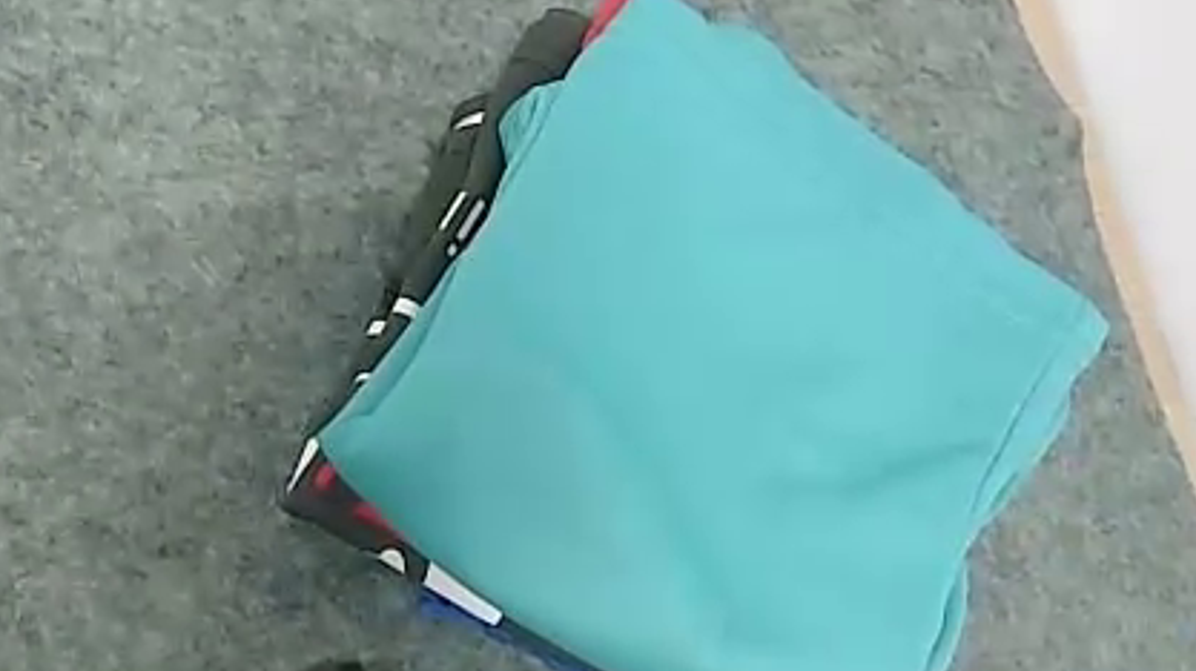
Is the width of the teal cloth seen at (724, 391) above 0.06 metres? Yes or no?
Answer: yes
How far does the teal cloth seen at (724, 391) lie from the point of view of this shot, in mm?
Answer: 304 millimetres
